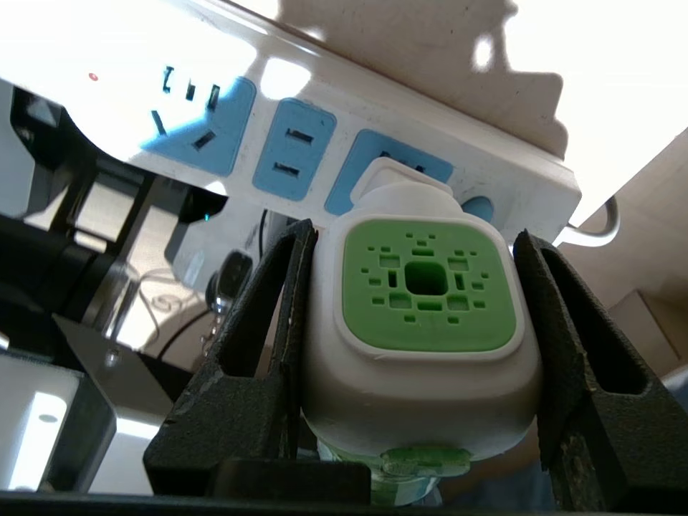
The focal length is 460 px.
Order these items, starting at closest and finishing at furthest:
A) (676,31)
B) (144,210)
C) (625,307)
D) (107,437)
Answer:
(676,31)
(107,437)
(144,210)
(625,307)

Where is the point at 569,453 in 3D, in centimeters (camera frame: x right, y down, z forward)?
(3.7, 3.2, 7.4)

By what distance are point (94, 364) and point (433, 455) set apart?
0.315 meters

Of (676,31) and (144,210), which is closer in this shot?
(676,31)

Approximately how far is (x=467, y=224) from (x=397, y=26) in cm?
9.1

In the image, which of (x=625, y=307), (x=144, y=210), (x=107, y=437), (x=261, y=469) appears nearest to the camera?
(x=261, y=469)

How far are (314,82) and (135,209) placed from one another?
69.5 centimetres

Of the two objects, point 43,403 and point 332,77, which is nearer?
point 332,77

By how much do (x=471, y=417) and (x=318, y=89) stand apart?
0.370 feet

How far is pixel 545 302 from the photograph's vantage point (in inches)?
3.43

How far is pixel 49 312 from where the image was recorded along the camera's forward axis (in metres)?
0.348

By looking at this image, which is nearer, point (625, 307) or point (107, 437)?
point (107, 437)

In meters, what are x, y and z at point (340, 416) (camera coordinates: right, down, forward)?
(-0.001, 0.027, 0.079)

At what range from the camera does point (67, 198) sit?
79.2 cm

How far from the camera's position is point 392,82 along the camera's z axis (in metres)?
0.161

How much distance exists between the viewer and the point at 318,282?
0.092m

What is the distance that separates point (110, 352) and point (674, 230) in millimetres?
1211

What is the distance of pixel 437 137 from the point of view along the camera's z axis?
0.509 ft

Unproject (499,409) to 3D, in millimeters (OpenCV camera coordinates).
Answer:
(26, 26, 77)

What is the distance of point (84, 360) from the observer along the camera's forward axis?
0.330 meters

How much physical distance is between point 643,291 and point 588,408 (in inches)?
52.66

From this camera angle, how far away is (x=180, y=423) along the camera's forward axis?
68 mm

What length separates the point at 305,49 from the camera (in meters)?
0.154
